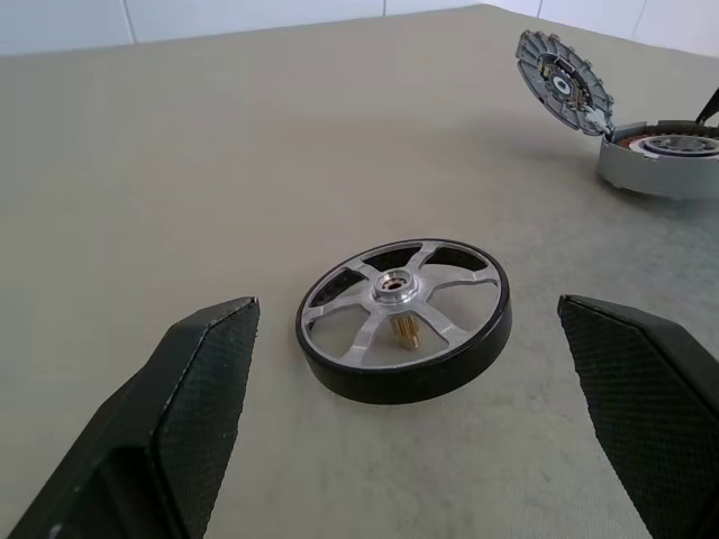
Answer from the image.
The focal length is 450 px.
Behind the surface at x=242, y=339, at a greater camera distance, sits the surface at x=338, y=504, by 3 centimetres.
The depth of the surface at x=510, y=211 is 23 centimetres.
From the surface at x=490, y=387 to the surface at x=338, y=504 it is 6 centimetres.
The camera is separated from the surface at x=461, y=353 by 12 centimetres.
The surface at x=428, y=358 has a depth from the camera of 12 centimetres.
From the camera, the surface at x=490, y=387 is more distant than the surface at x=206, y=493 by 8 centimetres.
